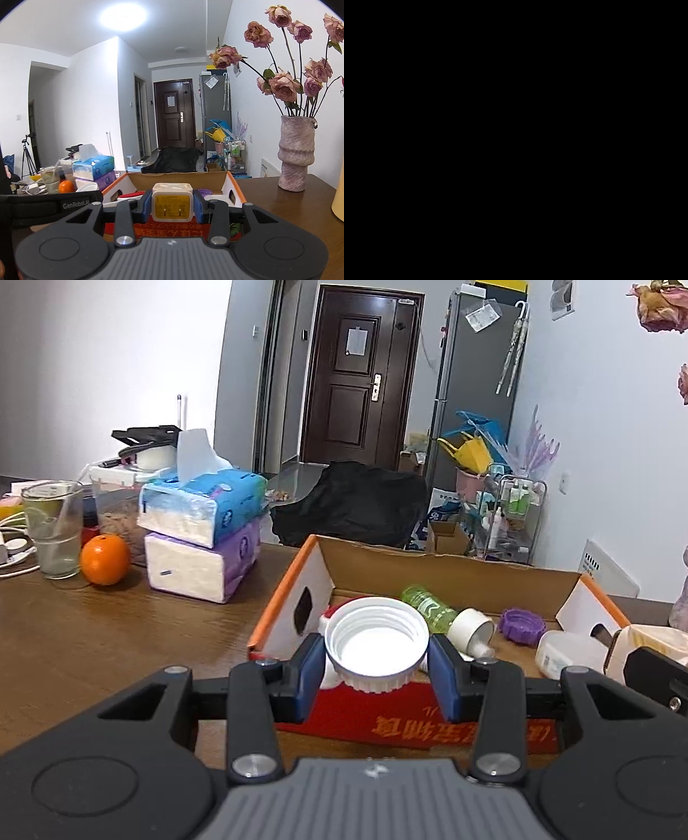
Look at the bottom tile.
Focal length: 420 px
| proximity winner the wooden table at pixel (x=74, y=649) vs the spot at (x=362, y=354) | The wooden table at pixel (x=74, y=649). |
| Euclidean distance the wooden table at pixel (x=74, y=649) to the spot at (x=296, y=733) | 0.23 m. |
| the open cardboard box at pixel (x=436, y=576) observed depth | 0.47 m. |
